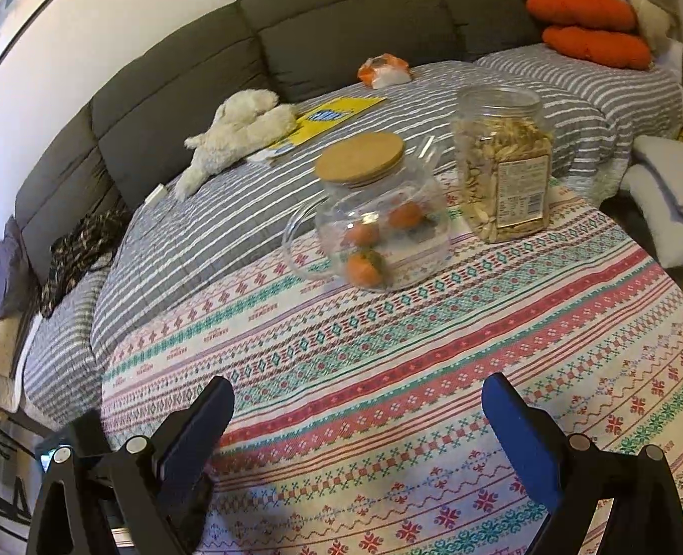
Which one is closer to the lens, the surface at (393,252) or the surface at (419,83), in this image?

the surface at (393,252)

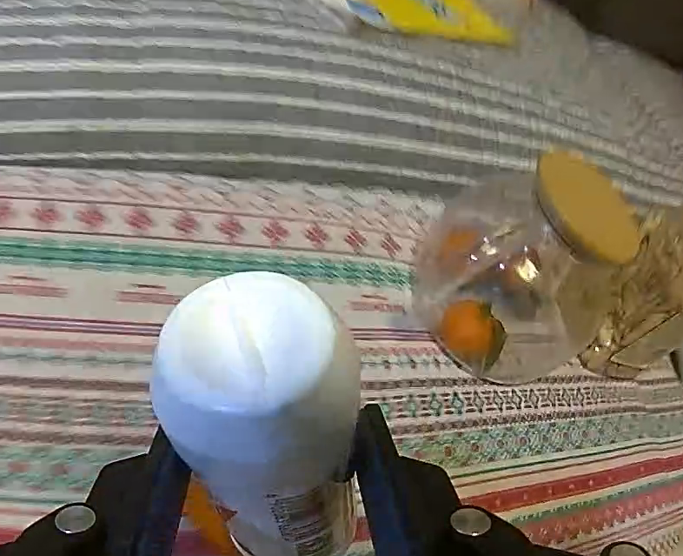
Which one is closer to the lens, the surface at (432,90) or the surface at (169,514), in this image?

the surface at (169,514)

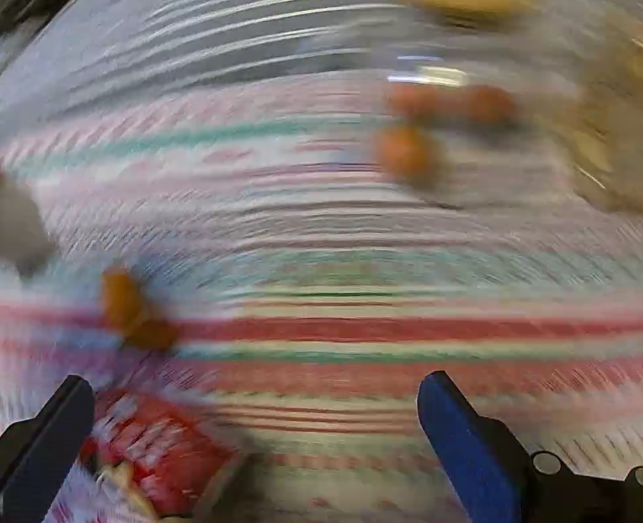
Which one is closer to the lens, the surface at (448,420) or the surface at (6,233), in this image?

the surface at (448,420)

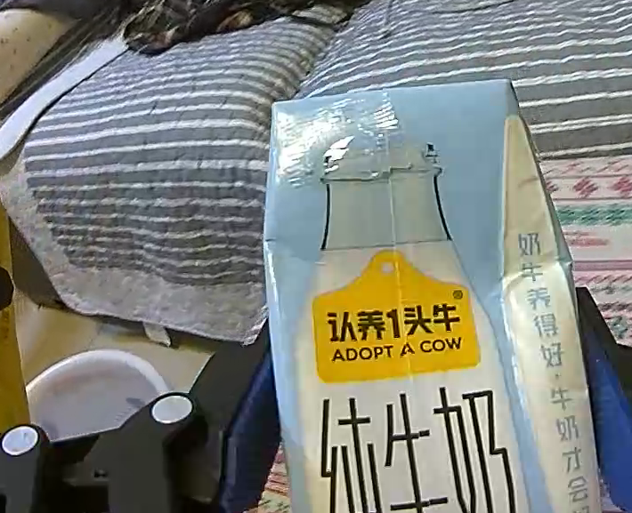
Which one is closer to the lens, the surface at (13,113) or the surface at (26,149), in this image?

the surface at (26,149)

